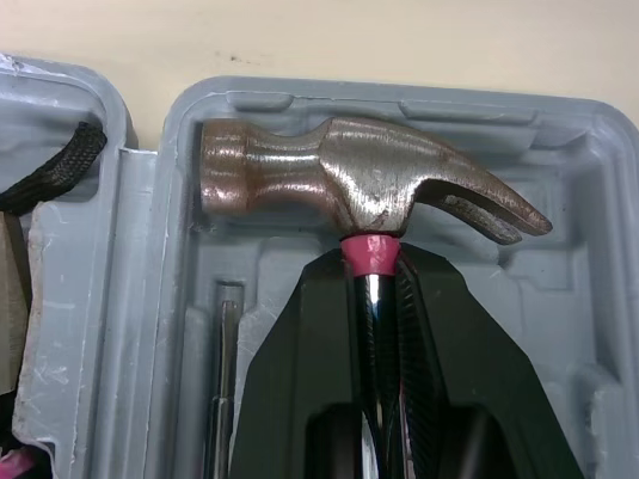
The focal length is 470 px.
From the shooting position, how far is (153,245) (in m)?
0.107

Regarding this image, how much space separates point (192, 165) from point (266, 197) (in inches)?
0.98

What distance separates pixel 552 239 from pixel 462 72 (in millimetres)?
55

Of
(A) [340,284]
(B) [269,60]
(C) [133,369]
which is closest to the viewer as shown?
(A) [340,284]

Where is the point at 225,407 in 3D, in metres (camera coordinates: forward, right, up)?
(0.105, -0.021, -0.038)

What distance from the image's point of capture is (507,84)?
13.4 centimetres

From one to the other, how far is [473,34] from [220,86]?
8.0 centimetres

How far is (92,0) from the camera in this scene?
138mm

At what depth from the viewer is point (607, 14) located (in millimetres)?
140

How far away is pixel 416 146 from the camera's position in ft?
0.318

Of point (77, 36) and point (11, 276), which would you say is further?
point (77, 36)

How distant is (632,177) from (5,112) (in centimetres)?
15.6

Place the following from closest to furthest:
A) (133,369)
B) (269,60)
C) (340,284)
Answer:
1. (340,284)
2. (133,369)
3. (269,60)

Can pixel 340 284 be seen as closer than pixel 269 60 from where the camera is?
Yes

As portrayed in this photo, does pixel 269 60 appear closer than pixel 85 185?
No

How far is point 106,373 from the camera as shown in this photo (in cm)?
10.4

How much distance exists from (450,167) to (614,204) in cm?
5.0

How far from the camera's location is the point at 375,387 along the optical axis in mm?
85

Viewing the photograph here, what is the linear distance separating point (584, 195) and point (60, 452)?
0.139 m

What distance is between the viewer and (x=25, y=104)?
0.378 ft

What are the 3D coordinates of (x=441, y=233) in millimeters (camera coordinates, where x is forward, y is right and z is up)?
(118, 31, 1)

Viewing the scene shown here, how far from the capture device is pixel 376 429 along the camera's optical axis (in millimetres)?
84

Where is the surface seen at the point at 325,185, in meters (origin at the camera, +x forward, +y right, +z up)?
(0.097, 0.001, 0.011)
